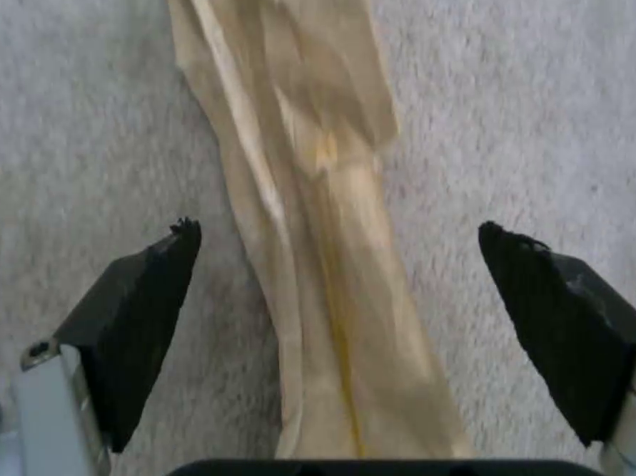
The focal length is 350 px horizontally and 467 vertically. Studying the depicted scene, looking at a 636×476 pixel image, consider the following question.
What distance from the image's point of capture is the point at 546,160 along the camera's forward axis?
20.5 cm

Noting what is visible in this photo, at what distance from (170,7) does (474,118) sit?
0.150 m

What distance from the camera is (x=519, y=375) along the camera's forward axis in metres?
0.186

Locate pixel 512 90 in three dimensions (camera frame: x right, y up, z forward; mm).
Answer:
(111, 63, 197)

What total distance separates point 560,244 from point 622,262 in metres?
0.059

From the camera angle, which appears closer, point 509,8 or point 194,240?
point 194,240

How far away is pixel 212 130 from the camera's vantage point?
5.18 inches

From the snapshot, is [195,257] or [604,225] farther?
[604,225]

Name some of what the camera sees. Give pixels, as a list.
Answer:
- brown paper (313,190)

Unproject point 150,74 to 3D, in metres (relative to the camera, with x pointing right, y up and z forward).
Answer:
(-0.061, 0.045, 0.125)

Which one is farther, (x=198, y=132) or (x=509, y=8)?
(x=509, y=8)

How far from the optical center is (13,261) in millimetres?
107

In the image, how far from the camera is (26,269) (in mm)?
108

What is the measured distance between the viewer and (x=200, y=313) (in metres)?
0.127

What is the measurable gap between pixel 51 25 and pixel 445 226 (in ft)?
0.561

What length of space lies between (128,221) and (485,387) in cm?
17.3

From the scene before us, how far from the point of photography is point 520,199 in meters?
0.195

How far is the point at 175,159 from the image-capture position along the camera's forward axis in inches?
4.98
